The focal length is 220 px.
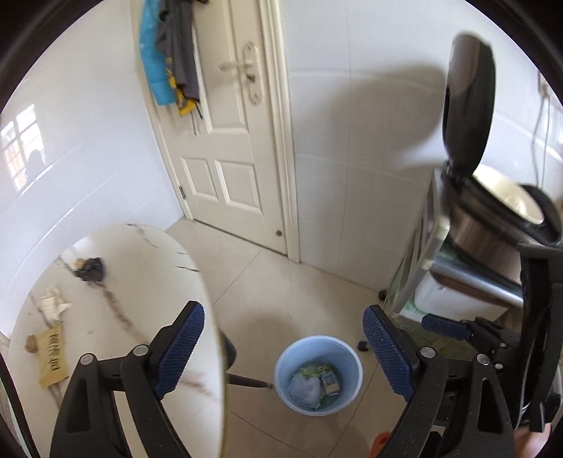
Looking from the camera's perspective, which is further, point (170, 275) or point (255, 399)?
point (255, 399)

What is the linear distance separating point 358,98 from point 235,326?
1011mm

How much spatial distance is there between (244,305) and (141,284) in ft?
2.789

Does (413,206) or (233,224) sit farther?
(233,224)

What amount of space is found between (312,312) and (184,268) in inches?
32.88

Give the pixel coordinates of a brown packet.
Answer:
[51,356]

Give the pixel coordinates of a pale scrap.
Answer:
(53,303)

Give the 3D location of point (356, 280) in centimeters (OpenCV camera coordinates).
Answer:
(34.1, 15.6, 103.8)

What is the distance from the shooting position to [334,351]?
2.117 ft

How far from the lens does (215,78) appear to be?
27.98 inches

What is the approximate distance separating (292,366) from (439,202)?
2.156 ft

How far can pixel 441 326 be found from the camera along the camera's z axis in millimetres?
174

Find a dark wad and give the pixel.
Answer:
(89,269)

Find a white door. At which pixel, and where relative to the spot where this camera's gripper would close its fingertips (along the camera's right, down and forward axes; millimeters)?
(225, 140), offset (-274, -523, 796)

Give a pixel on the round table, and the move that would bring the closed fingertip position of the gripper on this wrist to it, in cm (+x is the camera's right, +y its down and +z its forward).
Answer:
[147,253], offset (-19.3, -2.6, 14.5)

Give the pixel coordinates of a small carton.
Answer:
(329, 379)

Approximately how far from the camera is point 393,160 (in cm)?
58.9

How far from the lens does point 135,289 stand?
23.5 cm

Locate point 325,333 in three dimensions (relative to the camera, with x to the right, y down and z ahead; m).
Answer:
(0.173, 0.371, 0.920)

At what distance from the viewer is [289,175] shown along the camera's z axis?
2.780 feet

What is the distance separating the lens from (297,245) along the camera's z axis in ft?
3.623

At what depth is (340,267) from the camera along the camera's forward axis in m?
1.047

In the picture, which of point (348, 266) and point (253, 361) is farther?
point (348, 266)
